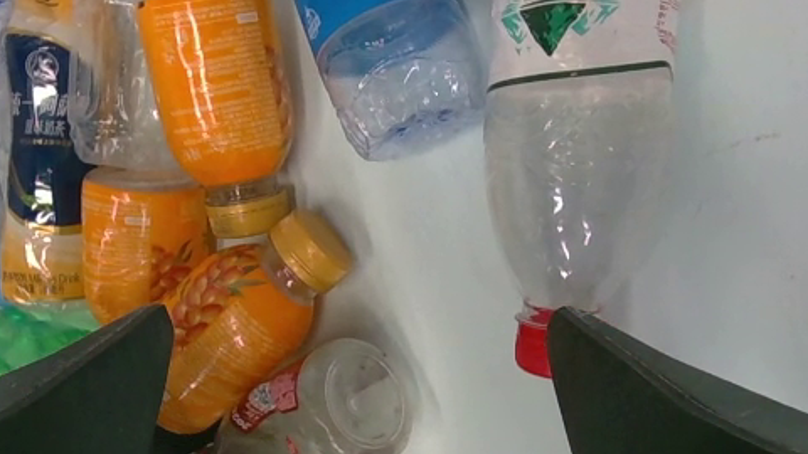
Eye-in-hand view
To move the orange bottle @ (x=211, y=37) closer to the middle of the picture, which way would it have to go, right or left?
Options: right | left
right
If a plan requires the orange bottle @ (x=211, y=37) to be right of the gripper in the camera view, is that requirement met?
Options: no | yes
no
